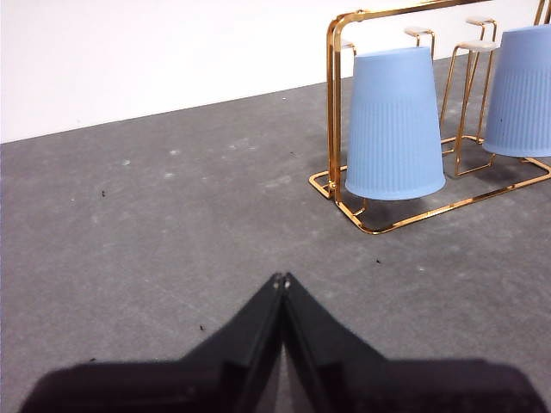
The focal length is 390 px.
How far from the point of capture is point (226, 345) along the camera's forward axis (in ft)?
0.275

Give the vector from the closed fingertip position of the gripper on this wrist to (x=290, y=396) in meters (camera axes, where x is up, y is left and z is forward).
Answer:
(-0.081, -0.005, 0.090)

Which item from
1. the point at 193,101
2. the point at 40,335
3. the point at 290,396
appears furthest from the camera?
the point at 193,101

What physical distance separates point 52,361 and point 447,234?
0.313m

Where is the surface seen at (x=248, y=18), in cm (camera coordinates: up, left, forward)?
(32.8, 5.8, 68.3)

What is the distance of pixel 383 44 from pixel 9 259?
0.740 metres

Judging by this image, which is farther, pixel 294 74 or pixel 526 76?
pixel 294 74

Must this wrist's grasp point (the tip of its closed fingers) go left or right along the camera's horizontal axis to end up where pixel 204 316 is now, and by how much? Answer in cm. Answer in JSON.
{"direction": "left", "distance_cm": 5.6}

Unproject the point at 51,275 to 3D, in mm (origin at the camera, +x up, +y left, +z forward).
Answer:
(-58, 196, 334)

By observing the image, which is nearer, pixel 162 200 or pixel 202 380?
pixel 202 380

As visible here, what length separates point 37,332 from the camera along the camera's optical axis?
0.921ft

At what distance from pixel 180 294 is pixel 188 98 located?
49.8 cm

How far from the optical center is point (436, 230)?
343 millimetres

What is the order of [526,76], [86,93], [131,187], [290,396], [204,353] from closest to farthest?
[204,353], [290,396], [526,76], [131,187], [86,93]

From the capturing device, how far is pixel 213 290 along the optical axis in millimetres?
303

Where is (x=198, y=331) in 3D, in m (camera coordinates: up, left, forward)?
(-0.086, 0.057, 0.270)

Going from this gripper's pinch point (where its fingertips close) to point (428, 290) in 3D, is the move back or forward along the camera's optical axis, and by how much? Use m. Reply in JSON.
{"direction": "forward", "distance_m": 0.151}

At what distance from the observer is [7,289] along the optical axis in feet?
1.061

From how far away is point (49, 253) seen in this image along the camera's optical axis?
36.1 centimetres

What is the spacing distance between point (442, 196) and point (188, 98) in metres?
0.498

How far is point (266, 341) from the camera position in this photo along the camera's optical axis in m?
0.094

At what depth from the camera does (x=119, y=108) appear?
0.680m

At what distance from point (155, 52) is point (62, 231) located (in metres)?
0.389

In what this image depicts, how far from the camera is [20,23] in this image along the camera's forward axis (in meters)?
0.573

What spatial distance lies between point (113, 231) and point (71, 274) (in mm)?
61

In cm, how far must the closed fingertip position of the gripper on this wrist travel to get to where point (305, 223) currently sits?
23.8

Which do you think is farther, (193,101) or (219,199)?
(193,101)
